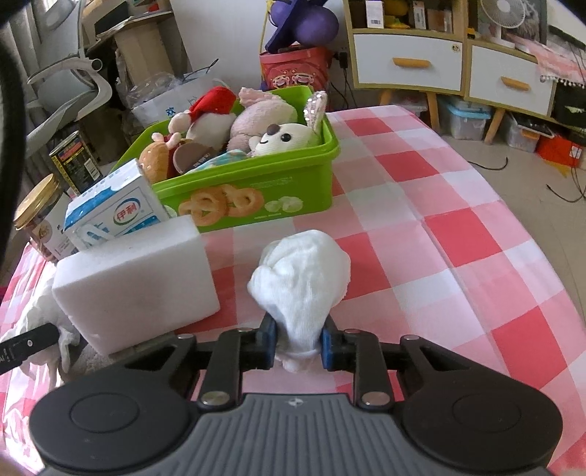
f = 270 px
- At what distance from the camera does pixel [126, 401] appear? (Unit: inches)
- Maybe 1.9 inches.
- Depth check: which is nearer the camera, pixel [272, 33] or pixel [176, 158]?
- Closer: pixel [176, 158]
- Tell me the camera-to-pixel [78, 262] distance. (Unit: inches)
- About 4.8 inches.
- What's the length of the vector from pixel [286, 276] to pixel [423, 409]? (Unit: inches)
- 3.3 inches
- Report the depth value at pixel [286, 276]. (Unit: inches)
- Roughly 4.8 inches from the viewpoint.
